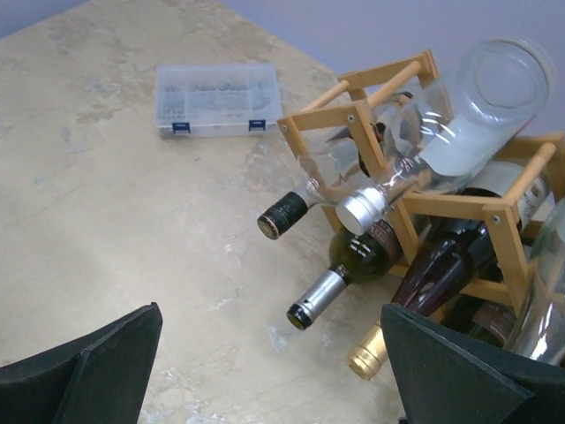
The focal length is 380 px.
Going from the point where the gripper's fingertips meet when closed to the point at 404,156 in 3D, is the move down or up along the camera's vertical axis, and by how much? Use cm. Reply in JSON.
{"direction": "up", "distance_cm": 8.6}

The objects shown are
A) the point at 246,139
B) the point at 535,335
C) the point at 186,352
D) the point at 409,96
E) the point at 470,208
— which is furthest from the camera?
the point at 246,139

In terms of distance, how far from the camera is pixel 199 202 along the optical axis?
1.849 feet

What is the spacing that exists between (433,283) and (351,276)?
9.3cm

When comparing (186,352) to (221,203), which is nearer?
(186,352)

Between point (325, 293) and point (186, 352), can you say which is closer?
point (325, 293)

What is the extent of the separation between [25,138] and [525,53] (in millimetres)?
677

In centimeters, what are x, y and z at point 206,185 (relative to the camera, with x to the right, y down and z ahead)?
(-11.6, -4.1, 58.0)

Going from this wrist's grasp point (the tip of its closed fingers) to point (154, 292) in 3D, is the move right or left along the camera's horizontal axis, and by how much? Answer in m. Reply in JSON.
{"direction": "left", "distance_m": 0.160}

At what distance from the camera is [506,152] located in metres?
0.39

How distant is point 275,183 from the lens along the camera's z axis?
0.59 metres

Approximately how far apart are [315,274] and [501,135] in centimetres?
27.8

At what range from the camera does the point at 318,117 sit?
40.3 centimetres

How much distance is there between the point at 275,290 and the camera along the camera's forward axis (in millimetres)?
503

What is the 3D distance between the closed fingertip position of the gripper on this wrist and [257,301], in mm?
357

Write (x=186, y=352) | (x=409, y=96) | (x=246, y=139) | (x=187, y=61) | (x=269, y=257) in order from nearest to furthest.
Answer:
1. (x=409, y=96)
2. (x=186, y=352)
3. (x=269, y=257)
4. (x=246, y=139)
5. (x=187, y=61)

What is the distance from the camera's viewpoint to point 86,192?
554 millimetres

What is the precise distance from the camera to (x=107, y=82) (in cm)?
67.7

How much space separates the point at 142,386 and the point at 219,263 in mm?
398

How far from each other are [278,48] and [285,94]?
13.2cm

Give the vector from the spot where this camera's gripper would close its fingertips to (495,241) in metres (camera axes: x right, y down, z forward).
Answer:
(0.184, -0.013, 0.178)

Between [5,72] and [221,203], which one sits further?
[5,72]

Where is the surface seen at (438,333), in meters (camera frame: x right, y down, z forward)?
(0.041, 0.032, 0.101)

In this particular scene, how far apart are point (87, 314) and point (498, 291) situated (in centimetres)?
46.2

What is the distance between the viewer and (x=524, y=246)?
1.435 feet

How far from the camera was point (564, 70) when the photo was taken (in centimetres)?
50.4

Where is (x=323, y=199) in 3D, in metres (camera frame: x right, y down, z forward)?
(0.043, -0.013, 0.403)
